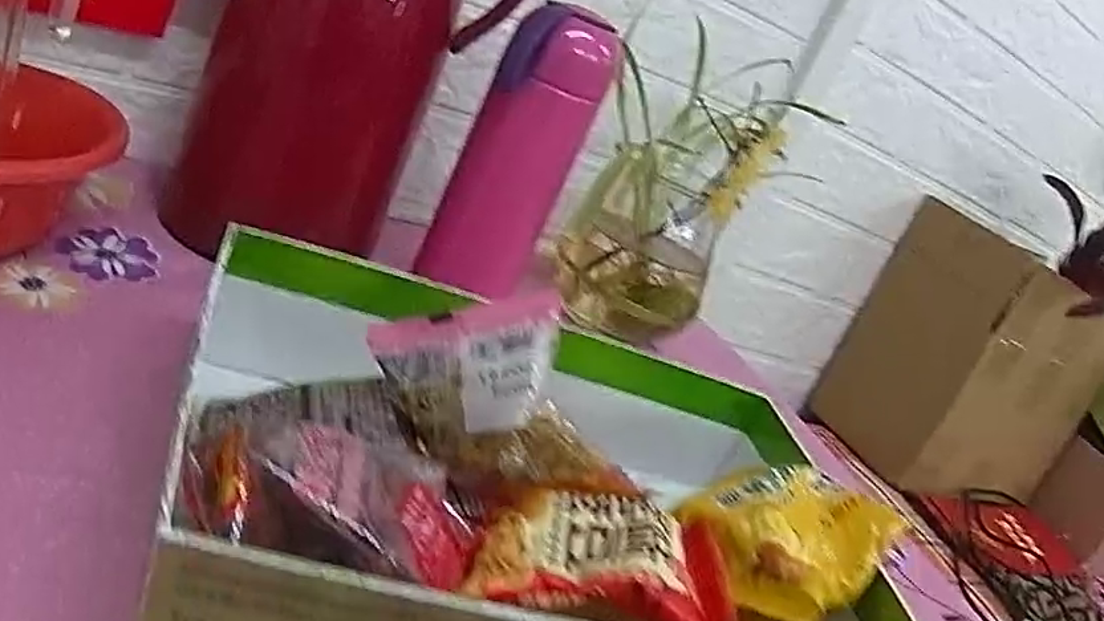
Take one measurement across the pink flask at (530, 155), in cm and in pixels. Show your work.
Actual size ≈ 6.0 cm
Opposite edges: (470, 128), (569, 173)
Apparent size = √((569 − 470)² + (173 − 128)²) = 109 px
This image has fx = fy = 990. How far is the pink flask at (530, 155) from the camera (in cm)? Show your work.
Depth = focal length × actual size ÷ apparent size = 990 × 6.0 ÷ 109 = 54.5 cm
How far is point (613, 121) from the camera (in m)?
0.69
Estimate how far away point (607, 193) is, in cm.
63.0
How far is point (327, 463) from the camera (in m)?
0.28
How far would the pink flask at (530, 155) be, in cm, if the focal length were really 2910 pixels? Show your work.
Depth = focal length × actual size ÷ apparent size = 2910 × 6.0 ÷ 109 = 160.2 cm
